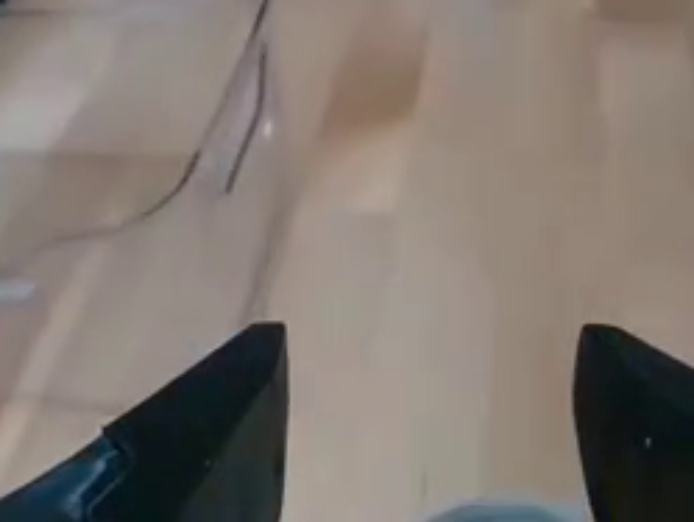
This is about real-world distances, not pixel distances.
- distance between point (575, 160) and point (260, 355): 36.2 centimeters
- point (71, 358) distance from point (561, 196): 22.9 centimeters
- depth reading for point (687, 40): 49.1 centimeters
